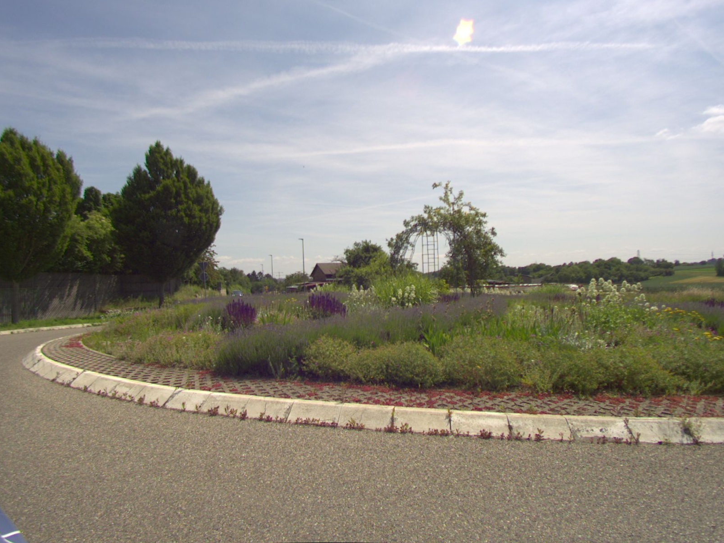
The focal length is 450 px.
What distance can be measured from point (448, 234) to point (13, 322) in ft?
67.1

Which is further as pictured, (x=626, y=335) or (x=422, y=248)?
(x=422, y=248)

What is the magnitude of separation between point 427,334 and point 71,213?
21.6m

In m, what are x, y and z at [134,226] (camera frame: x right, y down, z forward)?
(-14.34, -2.74, 27.54)

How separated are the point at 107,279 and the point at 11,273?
44.5 feet

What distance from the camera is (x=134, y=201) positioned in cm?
2730

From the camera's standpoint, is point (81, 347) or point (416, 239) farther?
point (416, 239)

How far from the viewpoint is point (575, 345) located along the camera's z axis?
17.8 ft

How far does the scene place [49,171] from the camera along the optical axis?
20.9 metres

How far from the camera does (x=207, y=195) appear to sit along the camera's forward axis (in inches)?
1164

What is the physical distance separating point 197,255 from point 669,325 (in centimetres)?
2864

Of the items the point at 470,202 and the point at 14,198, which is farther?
the point at 14,198

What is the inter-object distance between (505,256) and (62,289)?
1100 inches

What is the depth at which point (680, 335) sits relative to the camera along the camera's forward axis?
640cm

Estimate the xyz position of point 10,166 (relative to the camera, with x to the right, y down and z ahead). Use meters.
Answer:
(-15.97, -4.66, 19.52)

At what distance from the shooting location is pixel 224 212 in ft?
99.3

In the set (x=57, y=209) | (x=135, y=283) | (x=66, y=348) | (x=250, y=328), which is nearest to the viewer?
(x=250, y=328)

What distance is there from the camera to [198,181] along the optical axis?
30076mm

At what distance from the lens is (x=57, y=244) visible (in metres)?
21.2

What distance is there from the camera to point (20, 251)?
20308 millimetres

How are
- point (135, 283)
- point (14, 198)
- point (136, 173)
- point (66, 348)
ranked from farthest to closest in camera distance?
point (135, 283) → point (136, 173) → point (14, 198) → point (66, 348)

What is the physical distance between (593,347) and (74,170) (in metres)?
25.3

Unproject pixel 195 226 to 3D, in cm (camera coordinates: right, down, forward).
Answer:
(-1050, -276, 2778)
